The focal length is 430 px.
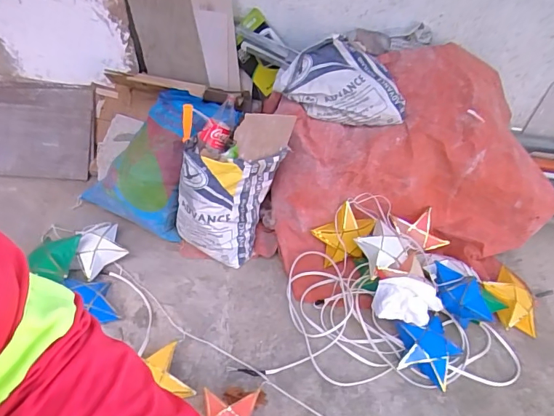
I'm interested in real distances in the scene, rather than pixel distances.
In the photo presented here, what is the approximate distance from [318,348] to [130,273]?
75.1cm

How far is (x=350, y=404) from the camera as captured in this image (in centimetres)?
140.2

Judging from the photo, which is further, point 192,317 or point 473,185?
point 473,185

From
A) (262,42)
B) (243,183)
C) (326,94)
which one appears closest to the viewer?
(243,183)

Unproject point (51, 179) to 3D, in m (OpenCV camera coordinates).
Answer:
(-1.009, -0.128, 1.942)

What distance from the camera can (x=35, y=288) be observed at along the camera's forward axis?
0.304 metres

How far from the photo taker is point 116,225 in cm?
170.0

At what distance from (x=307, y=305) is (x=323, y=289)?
8.7 centimetres

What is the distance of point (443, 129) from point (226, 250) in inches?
37.72

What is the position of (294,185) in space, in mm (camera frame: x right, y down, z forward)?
(70, -90, 1769)

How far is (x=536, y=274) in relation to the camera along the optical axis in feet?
6.289

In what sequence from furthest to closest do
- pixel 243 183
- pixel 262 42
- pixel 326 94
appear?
pixel 262 42, pixel 326 94, pixel 243 183

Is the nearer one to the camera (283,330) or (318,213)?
(283,330)

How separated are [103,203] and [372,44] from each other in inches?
51.28

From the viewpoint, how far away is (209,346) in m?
1.480

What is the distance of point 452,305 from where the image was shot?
157.8cm

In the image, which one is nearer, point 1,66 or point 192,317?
point 192,317

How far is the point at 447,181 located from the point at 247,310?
94.3 centimetres

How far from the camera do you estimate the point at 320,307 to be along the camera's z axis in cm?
165.5

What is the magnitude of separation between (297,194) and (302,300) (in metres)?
0.419

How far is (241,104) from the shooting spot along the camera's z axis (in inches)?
76.19

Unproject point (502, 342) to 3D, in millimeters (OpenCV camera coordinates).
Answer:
(845, 504, 1633)

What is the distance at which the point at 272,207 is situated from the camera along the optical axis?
5.960 ft
